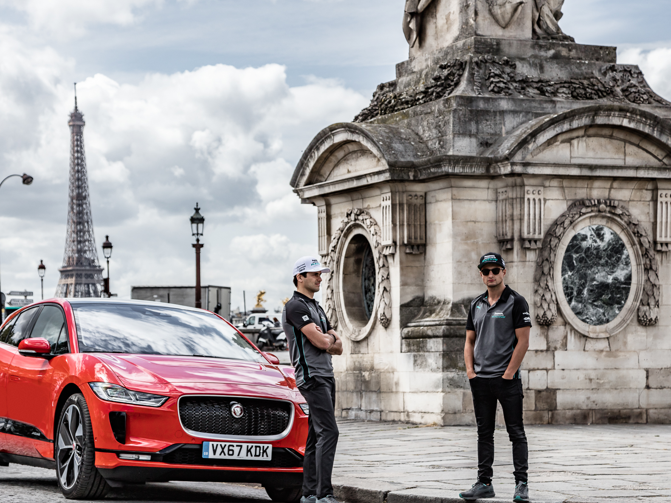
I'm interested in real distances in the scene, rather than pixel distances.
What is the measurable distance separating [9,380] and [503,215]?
7186 millimetres

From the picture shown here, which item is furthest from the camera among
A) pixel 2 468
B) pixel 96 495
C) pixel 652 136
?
pixel 652 136

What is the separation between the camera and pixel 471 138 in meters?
14.7

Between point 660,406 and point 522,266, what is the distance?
2621 millimetres

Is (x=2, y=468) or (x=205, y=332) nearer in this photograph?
(x=205, y=332)

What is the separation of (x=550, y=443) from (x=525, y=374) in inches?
104

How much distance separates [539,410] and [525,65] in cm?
444

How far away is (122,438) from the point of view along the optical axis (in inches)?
314

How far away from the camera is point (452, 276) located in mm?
14581

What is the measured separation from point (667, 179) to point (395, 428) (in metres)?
4.73

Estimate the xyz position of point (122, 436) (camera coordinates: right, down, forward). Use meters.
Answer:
(-1.42, 1.23, 7.97)

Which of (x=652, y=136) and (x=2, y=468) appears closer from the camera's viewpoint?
(x=2, y=468)

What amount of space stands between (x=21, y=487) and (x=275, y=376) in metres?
2.25

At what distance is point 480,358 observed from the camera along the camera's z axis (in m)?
8.26

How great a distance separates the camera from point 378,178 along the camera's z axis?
15.1 metres

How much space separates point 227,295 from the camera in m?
39.6

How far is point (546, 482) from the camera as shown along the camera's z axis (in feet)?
28.9

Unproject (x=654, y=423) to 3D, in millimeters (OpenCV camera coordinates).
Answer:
(4034, 2174, 15089)

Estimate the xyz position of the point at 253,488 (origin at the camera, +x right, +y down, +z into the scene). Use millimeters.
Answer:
(-692, 2005, 10116)

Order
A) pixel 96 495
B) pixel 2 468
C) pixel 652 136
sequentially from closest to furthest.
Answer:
pixel 96 495, pixel 2 468, pixel 652 136

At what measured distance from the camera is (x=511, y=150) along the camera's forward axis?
14215 mm

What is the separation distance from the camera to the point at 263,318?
77.2 meters

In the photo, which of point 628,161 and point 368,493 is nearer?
point 368,493
